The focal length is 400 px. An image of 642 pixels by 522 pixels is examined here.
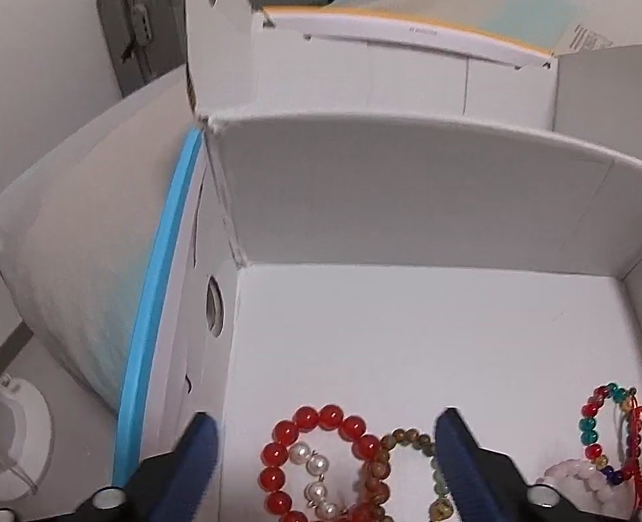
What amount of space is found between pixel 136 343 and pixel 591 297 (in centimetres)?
31.9

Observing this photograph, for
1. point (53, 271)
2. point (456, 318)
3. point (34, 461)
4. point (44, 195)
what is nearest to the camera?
point (456, 318)

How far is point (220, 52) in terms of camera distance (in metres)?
0.233

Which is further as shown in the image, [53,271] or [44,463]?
[44,463]

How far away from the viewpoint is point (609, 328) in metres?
0.257

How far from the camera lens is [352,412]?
0.220 meters

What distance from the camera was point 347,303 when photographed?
0.263 meters

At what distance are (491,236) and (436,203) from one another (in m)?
0.053

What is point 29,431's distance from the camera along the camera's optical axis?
0.660 m

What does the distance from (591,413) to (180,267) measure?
0.859ft

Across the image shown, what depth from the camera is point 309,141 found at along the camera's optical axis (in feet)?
0.659

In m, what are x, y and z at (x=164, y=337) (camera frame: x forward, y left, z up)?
(0.131, 0.054, -0.025)

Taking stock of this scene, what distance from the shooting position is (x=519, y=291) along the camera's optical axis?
0.899ft

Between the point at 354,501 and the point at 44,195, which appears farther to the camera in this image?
the point at 44,195

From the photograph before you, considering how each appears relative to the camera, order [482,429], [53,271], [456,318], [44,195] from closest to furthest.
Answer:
[482,429] < [456,318] < [53,271] < [44,195]

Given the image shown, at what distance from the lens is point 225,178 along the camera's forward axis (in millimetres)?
215

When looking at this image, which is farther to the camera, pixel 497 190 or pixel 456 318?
pixel 456 318

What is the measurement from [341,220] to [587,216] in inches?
6.75

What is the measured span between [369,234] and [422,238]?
36mm

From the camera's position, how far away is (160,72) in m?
0.660

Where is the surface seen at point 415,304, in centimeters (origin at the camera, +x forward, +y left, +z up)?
(26.5, -6.3, -2.8)

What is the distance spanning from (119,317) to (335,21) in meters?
0.343

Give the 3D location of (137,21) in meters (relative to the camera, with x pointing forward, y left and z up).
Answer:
(0.571, 0.318, 0.438)
